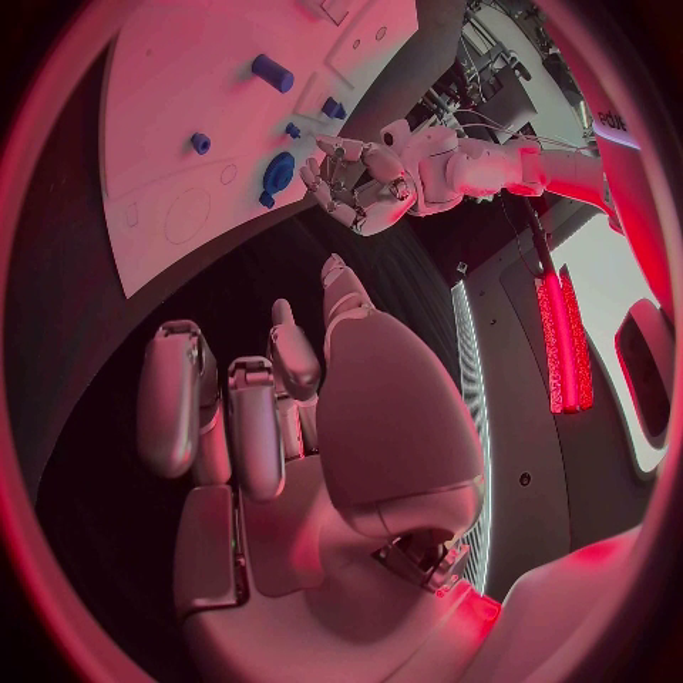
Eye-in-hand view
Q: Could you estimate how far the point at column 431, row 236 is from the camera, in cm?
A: 272 cm.
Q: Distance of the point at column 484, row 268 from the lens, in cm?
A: 268 cm.
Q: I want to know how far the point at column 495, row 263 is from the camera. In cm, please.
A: 252 cm.
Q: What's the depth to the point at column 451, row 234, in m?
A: 2.63 m.
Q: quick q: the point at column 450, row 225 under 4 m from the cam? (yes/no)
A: Yes.
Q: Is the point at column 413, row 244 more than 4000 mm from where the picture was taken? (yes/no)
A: No.
